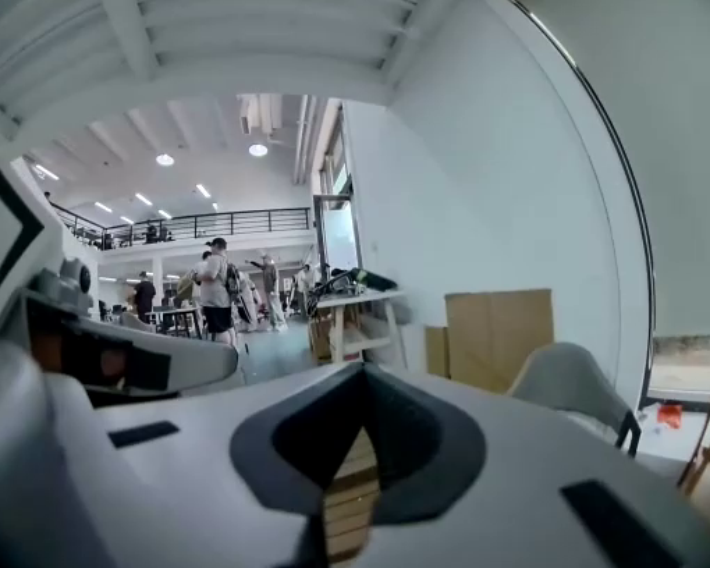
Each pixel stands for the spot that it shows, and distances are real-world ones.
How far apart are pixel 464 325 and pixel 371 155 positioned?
1.948m

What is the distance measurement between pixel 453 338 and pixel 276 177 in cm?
759.4

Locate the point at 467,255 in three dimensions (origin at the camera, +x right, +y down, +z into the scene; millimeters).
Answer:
(628, -151, 1071)

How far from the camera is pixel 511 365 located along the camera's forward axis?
81.6 centimetres

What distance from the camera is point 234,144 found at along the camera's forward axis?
5.302 meters

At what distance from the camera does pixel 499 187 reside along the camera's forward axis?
31.46 inches

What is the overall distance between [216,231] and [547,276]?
7902mm

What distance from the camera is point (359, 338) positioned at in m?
1.623

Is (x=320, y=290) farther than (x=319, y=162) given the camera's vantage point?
No

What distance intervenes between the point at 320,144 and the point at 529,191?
18.946 feet

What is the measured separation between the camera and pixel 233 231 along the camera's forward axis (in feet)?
20.784

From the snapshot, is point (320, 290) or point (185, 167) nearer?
point (320, 290)

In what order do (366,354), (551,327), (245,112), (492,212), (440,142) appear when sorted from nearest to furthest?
(551,327)
(492,212)
(440,142)
(366,354)
(245,112)

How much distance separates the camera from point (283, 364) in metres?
2.345

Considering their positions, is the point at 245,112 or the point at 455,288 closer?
the point at 455,288

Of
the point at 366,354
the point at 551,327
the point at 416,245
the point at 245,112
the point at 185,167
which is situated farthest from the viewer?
the point at 185,167

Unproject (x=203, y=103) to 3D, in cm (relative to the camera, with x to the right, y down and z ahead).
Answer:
(-405.2, -457.0, 357.8)

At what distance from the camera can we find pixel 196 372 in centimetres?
12.7

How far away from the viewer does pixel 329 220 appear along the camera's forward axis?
3.600 metres

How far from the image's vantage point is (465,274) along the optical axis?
3.618 feet

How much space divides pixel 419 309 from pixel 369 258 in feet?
3.392

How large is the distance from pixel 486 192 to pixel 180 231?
832.5 cm

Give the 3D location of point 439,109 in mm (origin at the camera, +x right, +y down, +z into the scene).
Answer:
(543, -1115, 1010)
